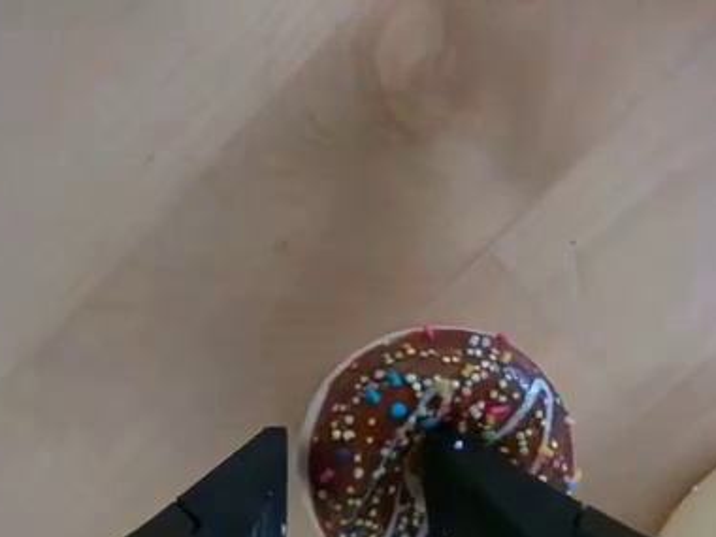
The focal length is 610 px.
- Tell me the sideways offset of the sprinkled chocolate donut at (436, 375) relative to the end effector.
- 1.6 centimeters right
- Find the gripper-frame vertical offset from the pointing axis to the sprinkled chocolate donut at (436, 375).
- 1.6 centimeters up
